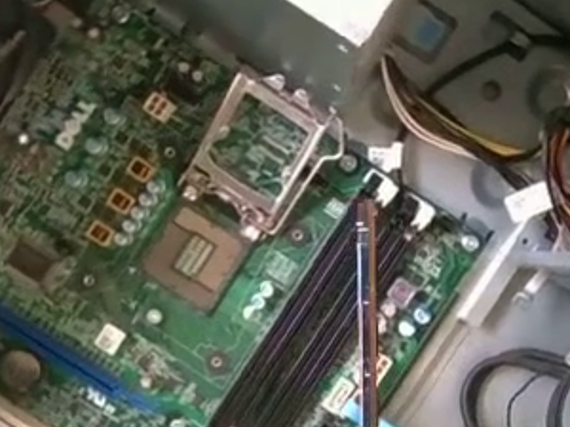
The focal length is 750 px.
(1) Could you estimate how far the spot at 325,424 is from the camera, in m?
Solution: 0.368 metres
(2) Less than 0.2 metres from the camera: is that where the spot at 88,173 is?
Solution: no
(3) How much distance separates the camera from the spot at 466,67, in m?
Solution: 0.381 metres
